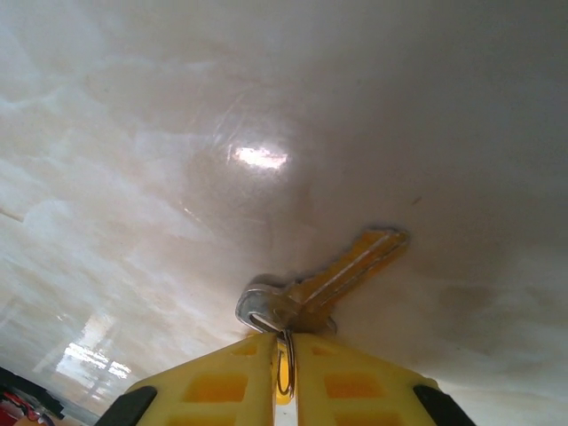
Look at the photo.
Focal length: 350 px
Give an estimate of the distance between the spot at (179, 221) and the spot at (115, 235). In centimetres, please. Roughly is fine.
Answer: ~3 centimetres
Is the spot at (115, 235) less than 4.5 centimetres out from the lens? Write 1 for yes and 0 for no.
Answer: 0
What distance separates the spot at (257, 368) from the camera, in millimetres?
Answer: Roughly 71 millimetres.
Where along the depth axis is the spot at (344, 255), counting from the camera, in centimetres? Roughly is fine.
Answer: About 7 centimetres from the camera.
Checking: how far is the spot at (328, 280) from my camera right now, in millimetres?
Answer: Looks like 75 millimetres.
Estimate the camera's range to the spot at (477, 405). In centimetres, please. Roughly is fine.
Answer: Around 8 centimetres.
